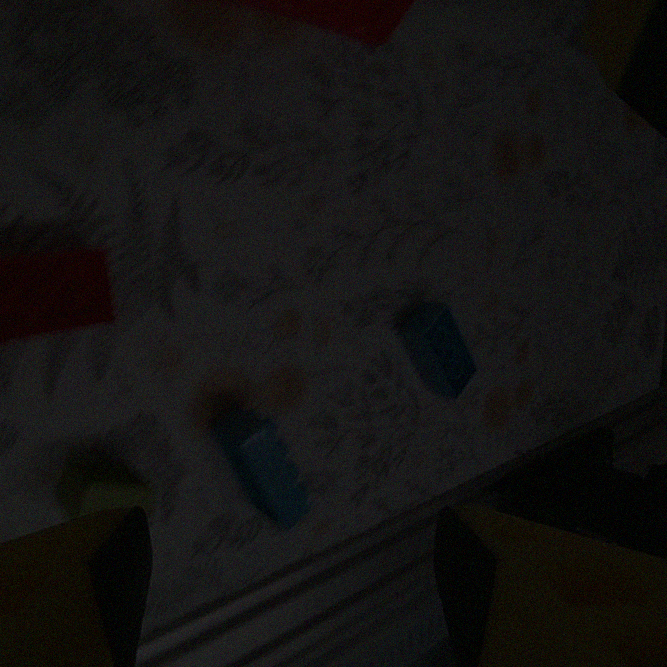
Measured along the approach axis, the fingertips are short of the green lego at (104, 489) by 10.5 centimeters.
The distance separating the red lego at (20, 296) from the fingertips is 16.0 centimeters.
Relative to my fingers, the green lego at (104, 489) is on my left.
